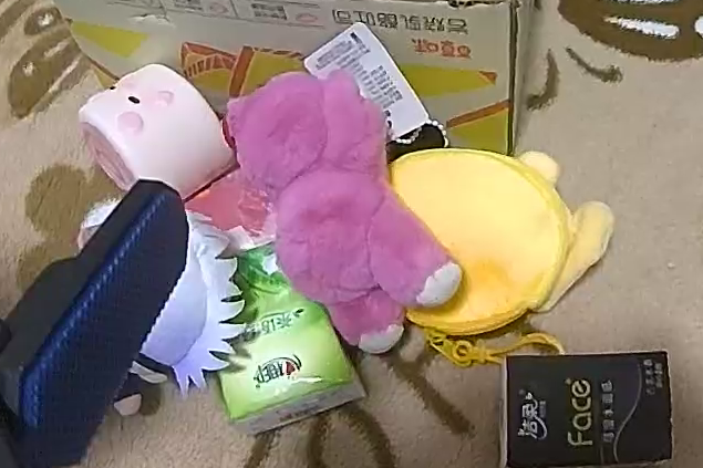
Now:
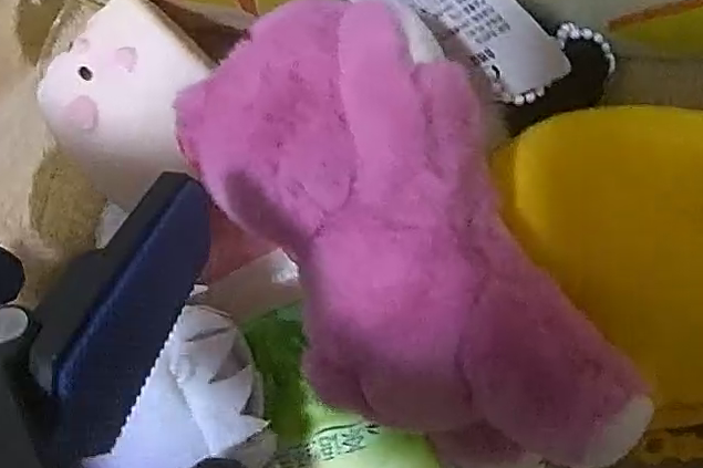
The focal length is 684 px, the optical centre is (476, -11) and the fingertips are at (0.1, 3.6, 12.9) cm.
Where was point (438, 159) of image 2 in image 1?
[368, 142]
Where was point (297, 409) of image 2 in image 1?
[251, 304]
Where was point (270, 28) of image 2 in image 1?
[286, 78]
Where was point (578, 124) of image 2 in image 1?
[430, 155]
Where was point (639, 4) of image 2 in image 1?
[464, 108]
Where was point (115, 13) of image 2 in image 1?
[155, 72]
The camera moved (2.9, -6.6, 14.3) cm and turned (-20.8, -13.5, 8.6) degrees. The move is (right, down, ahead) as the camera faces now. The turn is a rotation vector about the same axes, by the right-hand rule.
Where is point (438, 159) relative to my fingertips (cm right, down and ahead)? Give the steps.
Same point in image 1: (368, 142)
Lens distortion: small
Without the rotation = (368, 142) rotated by (20.8, 13.5, -8.6) degrees = (537, -108)
Disparity in y = -108 − 159 = -267 px
Pixels from centre = -108 − (-11) = -97 px
Depth = (focal length × move down − pixels from centre × move ahead) ÷ disparity = (684 × (-6.6) − (-97) × 14.3) ÷ (-267) = (-4514.4 − (-1387.1)) ÷ (-267) = -3127.3 ÷ (-267) = 11.7 cm
Right of the camera = (x − centre x) × depth ÷ focal length = (438 − 476) × 11.7 ÷ 684 = -0.6 cm
Down from the camera = (y − centre y) × depth ÷ focal length = (159 − (-11)) × 11.7 ÷ 684 = 2.9 cm
Offset = (right, down, depth) − fingertips = (-0.6, 2.9, 11.7) − (0.1, 3.6, 12.9) = (-0.7, -0.7, -1.2) cm
Between the fingers? yes
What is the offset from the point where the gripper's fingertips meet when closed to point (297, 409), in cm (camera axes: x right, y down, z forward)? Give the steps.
Same point in image 1: (251, 304)
Lens distortion: large, but it has little effect on this depth
Without the rotation = (251, 304) rotated by (20.8, 13.5, -8.6) degrees = (458, 44)
Disparity in y = 44 − 409 = -365 px
Pixels from centre = 44 − (-11) = 55 px
Depth = (focal length × move down − pixels from centre × move ahead) ÷ disparity = (684 × (-6.6) − 55 × 14.3) ÷ (-365) = (-4514.4 − 786.5) ÷ (-365) = -5300.9 ÷ (-365) = 14.5 cm
Right of the camera ≈ -4.5 cm
Down from the camera ≈ 10.7 cm
Offset = (right, down, depth) − fingertips = (-4.5, 10.7, 14.5) − (0.1, 3.6, 12.9) = (-4.6, 7.1, 1.6) cm
Between the fingers? no
